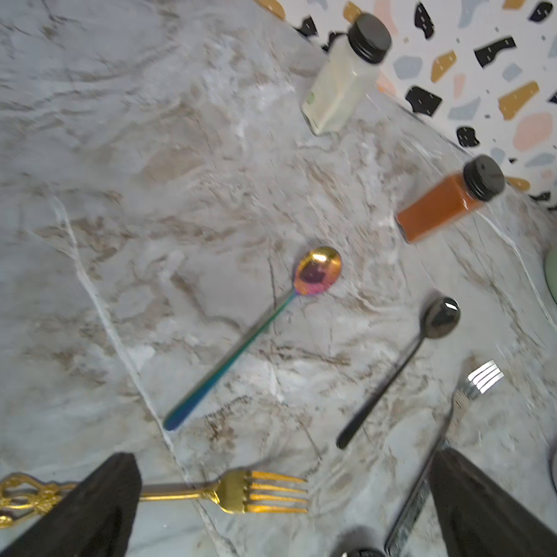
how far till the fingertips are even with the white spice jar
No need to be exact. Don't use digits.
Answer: twelve inches
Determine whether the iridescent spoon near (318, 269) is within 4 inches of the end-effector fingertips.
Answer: no
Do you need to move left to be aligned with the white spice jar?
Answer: no
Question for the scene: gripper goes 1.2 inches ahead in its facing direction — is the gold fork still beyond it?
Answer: yes
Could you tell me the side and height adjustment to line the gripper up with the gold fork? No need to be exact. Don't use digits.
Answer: six inches to the left, four inches down
